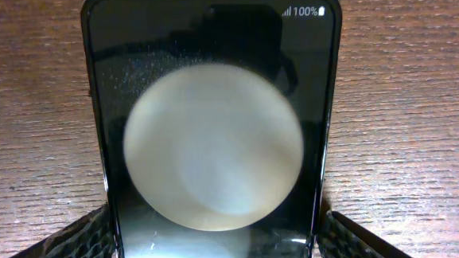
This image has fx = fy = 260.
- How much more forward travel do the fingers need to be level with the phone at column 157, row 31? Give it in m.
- 0.009m
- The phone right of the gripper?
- No
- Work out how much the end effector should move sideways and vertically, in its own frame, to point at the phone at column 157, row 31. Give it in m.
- 0.018m left, 0.065m up
